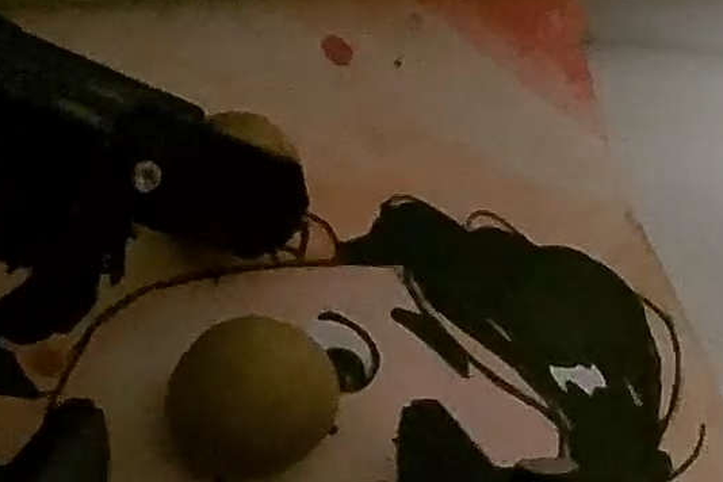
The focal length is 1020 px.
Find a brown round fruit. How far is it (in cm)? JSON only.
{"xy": [253, 393], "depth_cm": 15.6}
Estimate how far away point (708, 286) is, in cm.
19.9
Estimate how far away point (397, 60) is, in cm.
22.2
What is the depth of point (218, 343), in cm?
16.1
